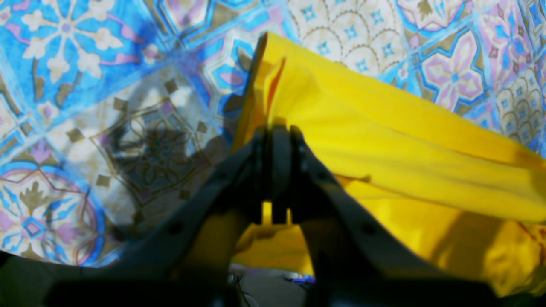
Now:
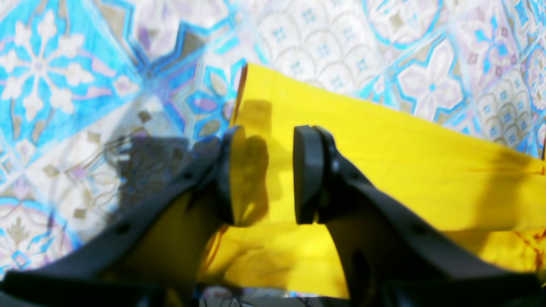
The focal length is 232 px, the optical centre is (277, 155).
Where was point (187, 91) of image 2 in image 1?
[215, 64]
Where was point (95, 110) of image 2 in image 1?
[123, 77]
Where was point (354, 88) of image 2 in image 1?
[379, 73]
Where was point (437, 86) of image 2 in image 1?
[459, 77]
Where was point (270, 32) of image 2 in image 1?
[299, 9]
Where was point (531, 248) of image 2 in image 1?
[537, 243]
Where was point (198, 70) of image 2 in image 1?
[226, 43]
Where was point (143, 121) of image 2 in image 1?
[169, 91]
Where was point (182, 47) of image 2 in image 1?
[212, 19]
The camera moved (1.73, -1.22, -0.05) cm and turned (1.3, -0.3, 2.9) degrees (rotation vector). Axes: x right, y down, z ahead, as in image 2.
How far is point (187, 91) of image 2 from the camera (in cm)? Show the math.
Same point in image 1: (215, 64)
Lens distortion: small
Without the rotation = (215, 64) rotated by (-1.3, 0.3, -2.9) degrees = (212, 73)
Disparity in x = 212 − 187 = 25 px
Pixels from centre = 212 − 277 = -65 px
Depth = (focal length × move right − pixels from centre × move ahead) / disparity = (232 × 1.73 − (-65) × (-0.05)) / 25 = (401.36 − 3.25) / 25 = 398.11 / 25 = 15.9 cm
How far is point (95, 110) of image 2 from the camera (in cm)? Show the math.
Same point in image 1: (123, 77)
Lens distortion: small
Without the rotation = (123, 77) rotated by (-1.3, 0.3, -2.9) degrees = (122, 91)
Disparity in x = 122 − 95 = 27 px
Pixels from centre = 122 − 277 = -155 px
Depth = (focal length × move right − pixels from centre × move ahead) / disparity = (232 × 1.73 − (-155) × (-0.05)) / 27 = (401.36 − 7.75) / 27 = 393.61 / 27 = 14.6 cm
